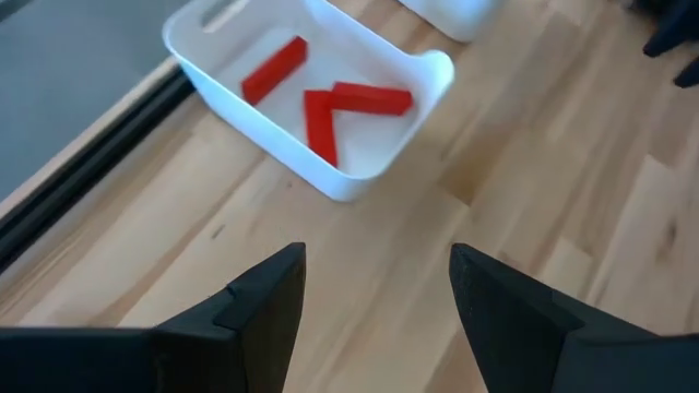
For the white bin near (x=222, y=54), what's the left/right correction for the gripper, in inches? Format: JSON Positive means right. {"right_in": -5.2}
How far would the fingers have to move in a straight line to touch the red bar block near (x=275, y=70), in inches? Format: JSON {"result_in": 10.7}
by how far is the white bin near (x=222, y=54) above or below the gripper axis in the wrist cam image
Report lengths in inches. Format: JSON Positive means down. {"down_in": -2.8}
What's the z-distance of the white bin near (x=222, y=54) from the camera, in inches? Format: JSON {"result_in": 12.9}
